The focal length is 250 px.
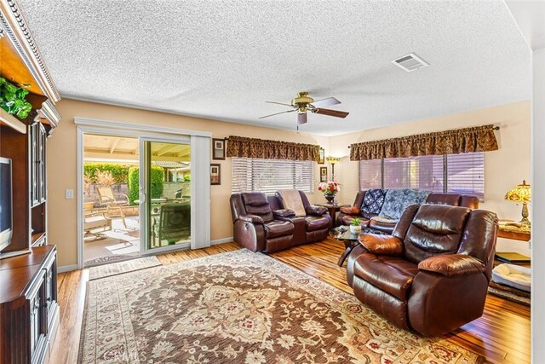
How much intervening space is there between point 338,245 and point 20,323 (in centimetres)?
452

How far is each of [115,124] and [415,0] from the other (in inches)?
163

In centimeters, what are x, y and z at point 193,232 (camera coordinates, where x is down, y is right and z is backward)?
(95, -150, -472)

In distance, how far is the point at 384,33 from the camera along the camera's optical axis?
204cm

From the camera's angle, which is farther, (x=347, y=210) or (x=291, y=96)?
(x=347, y=210)

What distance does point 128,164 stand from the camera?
7.74 m

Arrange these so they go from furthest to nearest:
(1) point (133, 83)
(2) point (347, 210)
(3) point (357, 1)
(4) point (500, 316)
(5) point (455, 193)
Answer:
1. (2) point (347, 210)
2. (5) point (455, 193)
3. (1) point (133, 83)
4. (4) point (500, 316)
5. (3) point (357, 1)

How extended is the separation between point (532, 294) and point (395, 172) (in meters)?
4.66

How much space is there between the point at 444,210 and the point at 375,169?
3.39 metres

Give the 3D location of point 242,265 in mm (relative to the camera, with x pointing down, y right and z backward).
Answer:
(1275, -462, -3801)

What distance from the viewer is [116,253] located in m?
4.52

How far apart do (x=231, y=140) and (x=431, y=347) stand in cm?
439

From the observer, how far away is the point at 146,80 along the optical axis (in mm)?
3006

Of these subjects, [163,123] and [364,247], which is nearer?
[364,247]

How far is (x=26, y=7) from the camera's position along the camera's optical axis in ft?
5.58

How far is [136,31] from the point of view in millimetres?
2021

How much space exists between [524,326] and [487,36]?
256 cm

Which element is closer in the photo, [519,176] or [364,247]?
[364,247]

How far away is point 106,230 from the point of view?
593cm

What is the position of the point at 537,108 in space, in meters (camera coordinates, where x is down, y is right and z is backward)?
(-0.35, 1.27, -1.19)

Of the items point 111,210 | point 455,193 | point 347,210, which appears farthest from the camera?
point 111,210

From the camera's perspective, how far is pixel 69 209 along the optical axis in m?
3.65

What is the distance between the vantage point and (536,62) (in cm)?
121
